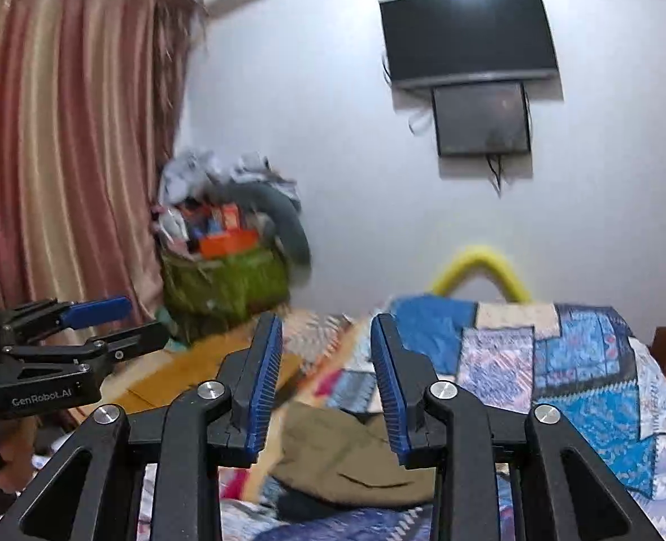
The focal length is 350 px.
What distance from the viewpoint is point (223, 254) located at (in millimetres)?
1532

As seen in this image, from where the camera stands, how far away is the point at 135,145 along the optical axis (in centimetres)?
162.4

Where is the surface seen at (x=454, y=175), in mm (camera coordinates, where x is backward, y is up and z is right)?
(-1418, 404, 532)

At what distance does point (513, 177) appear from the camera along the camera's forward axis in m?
1.30

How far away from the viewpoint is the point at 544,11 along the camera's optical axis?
925 millimetres

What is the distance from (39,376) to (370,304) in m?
1.72

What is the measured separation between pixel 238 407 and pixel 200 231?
1774mm

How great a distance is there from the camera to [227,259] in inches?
60.28

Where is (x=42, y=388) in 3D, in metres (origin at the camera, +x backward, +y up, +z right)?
(-0.107, -0.056, -0.126)

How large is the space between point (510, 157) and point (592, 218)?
459 mm

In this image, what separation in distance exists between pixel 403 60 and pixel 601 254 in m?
1.22

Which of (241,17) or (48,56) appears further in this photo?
(241,17)

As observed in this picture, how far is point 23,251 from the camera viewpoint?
1041 millimetres

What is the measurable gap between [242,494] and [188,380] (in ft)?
1.38

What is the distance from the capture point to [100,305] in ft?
0.69

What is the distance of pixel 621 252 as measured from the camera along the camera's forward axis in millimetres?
1152

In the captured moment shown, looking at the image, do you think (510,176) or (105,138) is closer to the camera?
(510,176)

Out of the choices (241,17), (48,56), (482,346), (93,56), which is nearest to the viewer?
(482,346)

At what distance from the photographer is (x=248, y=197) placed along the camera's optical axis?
166.2cm

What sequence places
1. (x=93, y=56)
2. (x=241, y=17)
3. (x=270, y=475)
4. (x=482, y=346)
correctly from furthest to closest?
1. (x=241, y=17)
2. (x=93, y=56)
3. (x=482, y=346)
4. (x=270, y=475)

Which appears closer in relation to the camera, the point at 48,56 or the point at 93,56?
the point at 48,56

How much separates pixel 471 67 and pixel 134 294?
1.88m

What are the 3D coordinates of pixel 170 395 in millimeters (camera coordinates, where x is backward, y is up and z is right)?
(-743, -309, -388)
